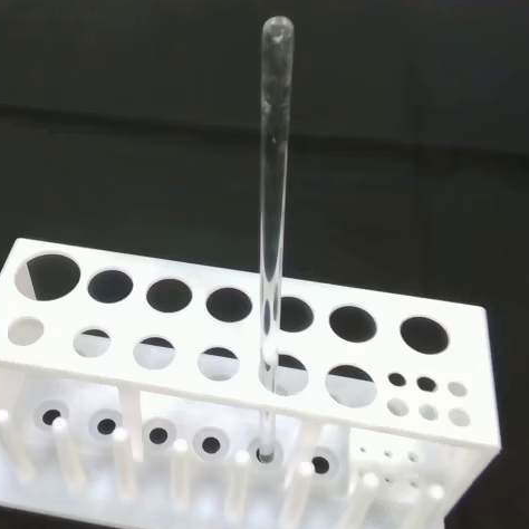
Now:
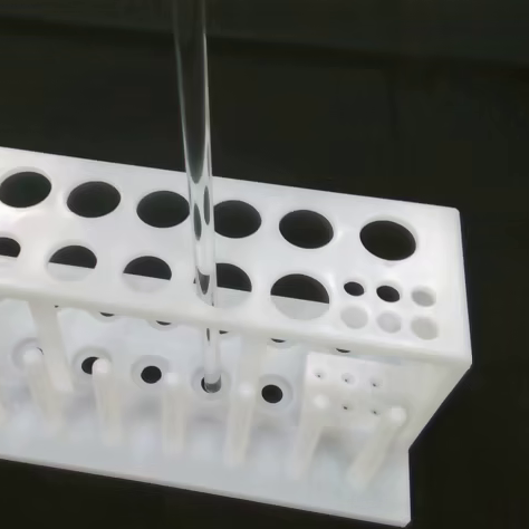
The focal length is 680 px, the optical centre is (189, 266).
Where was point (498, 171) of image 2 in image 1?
[520, 257]
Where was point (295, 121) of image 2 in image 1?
[332, 209]
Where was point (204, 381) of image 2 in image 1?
[259, 452]
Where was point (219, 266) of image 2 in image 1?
[280, 357]
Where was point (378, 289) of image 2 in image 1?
[418, 380]
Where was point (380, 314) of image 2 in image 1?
[420, 403]
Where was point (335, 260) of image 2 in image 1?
[379, 353]
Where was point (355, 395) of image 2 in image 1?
[395, 469]
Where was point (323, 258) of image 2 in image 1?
[368, 350]
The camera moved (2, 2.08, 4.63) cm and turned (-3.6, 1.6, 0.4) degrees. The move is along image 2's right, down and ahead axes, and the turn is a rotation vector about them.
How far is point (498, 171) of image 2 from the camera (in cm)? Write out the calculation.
Same point in image 1: (520, 257)
Lens distortion: small
Corrected for the turn = (520, 257) rotated by (3.6, -1.6, -0.4) degrees = (498, 212)
Shift in y = 212 - 171 = 41 px
Pixels from centre = 212 - 266 = -54 px
Depth = (focal length · move down - pixels from centre · move ahead) / shift = (680 · 2.08 - (-54) · 4.63) / 41 = (1414.4 - (-250.02)) / 41 = 1664.42 / 41 = 40.6 cm
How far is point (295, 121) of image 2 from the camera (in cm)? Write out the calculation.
Same point in image 1: (332, 209)
Lens distortion: small
Corrected for the turn = (332, 209) rotated by (3.6, -1.6, -0.4) degrees = (313, 165)
Shift in y = 165 - 121 = 44 px
Pixels from centre = 165 - 266 = -101 px
Depth = (focal length · move down - pixels from centre · move ahead) / shift = (680 · 2.08 - (-101) · 4.63) / 44 = (1414.4 - (-467.63)) / 44 = 1882.03 / 44 = 42.8 cm
